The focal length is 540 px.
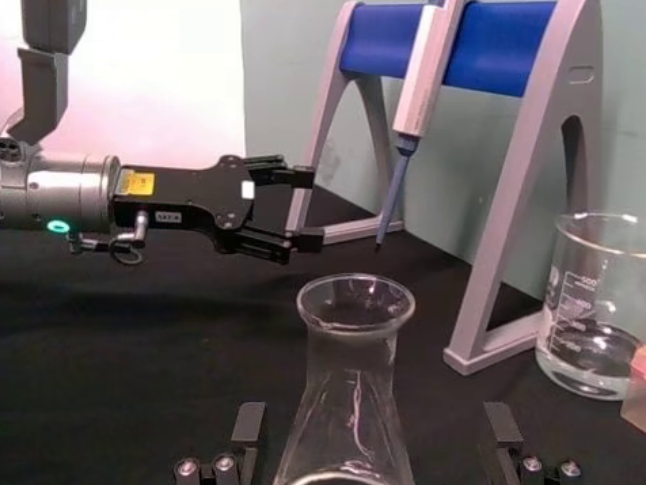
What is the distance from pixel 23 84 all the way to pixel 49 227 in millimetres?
102

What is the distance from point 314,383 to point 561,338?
0.252m

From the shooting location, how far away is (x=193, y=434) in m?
0.338

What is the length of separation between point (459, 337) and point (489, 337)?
0.036 m

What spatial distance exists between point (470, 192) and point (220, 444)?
0.389 metres

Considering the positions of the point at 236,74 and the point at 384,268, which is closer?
the point at 384,268

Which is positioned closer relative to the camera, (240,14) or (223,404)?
(223,404)

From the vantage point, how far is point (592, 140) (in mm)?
389

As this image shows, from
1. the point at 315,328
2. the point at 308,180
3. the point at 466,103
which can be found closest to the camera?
the point at 315,328

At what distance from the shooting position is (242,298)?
0.509 meters

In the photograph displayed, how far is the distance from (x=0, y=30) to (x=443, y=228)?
2.651 feet

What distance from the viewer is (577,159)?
0.400 metres

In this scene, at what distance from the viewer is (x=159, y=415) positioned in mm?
355

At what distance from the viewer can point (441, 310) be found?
0.497 m

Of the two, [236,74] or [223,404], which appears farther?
[236,74]

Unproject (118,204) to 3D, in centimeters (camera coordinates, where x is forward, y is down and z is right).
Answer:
(37.4, -2.6, -14.0)

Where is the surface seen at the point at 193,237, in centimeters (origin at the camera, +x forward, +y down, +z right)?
(65.3, -0.6, -15.5)

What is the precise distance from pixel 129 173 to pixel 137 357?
141mm

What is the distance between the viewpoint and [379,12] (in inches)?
20.55

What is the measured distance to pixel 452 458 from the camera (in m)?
0.324

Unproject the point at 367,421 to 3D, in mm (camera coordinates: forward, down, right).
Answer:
(200, 68, 17)

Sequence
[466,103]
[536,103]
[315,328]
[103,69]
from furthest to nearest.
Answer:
1. [103,69]
2. [466,103]
3. [536,103]
4. [315,328]

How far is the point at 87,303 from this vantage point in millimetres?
497
